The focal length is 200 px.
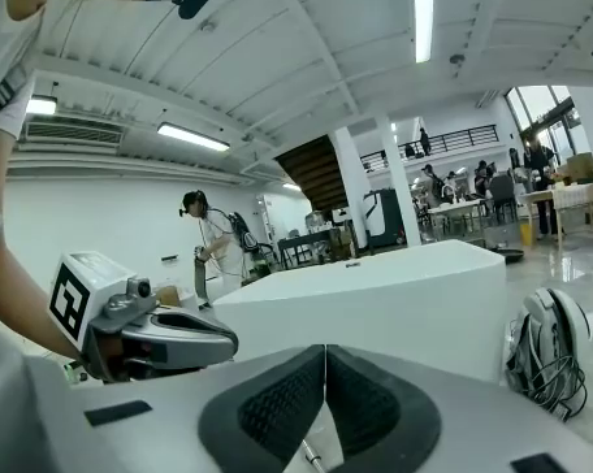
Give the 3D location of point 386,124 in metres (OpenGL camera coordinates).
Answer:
(1.421, 1.871, -2.780)

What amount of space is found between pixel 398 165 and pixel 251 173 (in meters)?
3.179

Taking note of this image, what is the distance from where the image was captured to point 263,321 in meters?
0.927

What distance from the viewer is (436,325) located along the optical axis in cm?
57.0

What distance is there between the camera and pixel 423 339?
594mm

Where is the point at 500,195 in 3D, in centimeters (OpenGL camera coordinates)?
(332.2, 74.9, -223.1)

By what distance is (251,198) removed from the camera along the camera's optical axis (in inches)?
210.41

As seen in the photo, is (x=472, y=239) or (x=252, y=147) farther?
(x=252, y=147)

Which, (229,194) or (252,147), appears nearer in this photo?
(252,147)

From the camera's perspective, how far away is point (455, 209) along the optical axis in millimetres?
2262

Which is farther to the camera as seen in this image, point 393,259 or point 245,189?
point 245,189

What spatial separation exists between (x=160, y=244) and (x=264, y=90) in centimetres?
290.0

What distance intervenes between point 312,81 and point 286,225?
385.0 centimetres

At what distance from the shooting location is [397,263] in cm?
94.0

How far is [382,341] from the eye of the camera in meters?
0.667

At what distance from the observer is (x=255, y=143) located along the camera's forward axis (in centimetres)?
373.5

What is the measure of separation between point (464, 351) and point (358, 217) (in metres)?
3.045
